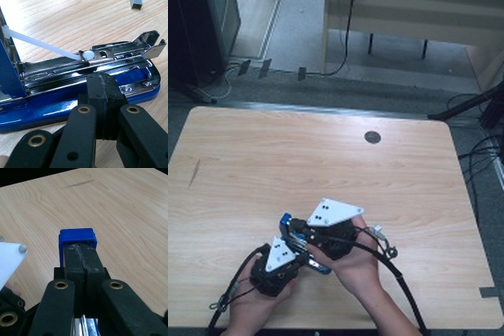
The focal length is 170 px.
Prompt: Which is more close to camera, point (x=6, y=235) or point (x=47, y=204)?
A: point (x=47, y=204) B: point (x=6, y=235)
Response: B

Prompt: How far would I have to move to get from point (x=150, y=183) to point (x=124, y=286) in a straight line?
A: 179 mm B: 441 mm C: 281 mm
Response: B

Prompt: Tell me how far into the scene point (x=150, y=183) sits, measured from the camera.
A: 446 mm B: 47 mm C: 100 mm D: 211 mm
Response: A

Prompt: which is nearer, point (x=42, y=263) or point (x=48, y=205)
A: point (x=48, y=205) B: point (x=42, y=263)
Response: B

Prompt: For my depth test, please say which of point (x=124, y=286) and point (x=89, y=177) is the farther object.
A: point (x=89, y=177) B: point (x=124, y=286)
Response: A

Prompt: What's the length of the vector from point (x=89, y=177) to point (x=6, y=235)?
A: 478 mm B: 272 mm
Response: B

